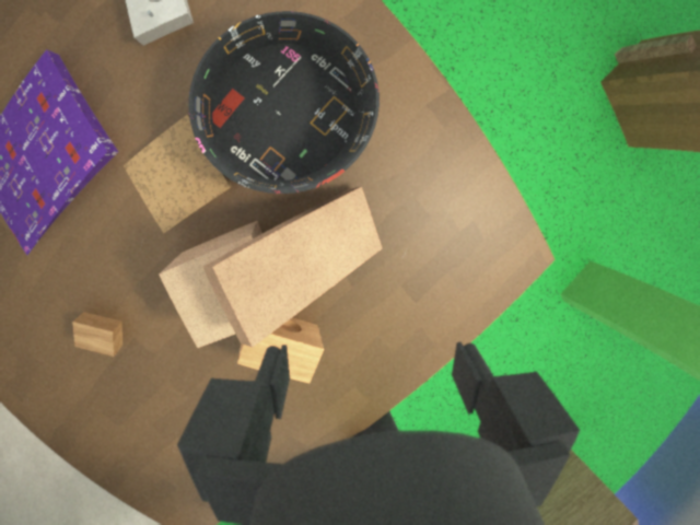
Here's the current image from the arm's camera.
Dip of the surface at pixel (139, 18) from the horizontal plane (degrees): 0 deg
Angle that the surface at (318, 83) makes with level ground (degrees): 0 deg
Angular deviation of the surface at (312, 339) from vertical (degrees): 0 deg
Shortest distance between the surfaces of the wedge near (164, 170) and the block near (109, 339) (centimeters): 12.1 cm
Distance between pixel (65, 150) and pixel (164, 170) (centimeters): 11.9 cm
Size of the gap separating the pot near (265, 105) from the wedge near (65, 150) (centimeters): 10.2 cm
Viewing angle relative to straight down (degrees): 19 deg
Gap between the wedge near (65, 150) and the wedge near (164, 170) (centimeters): 1.6 cm
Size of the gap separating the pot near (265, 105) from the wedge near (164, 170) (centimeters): 0.7 cm
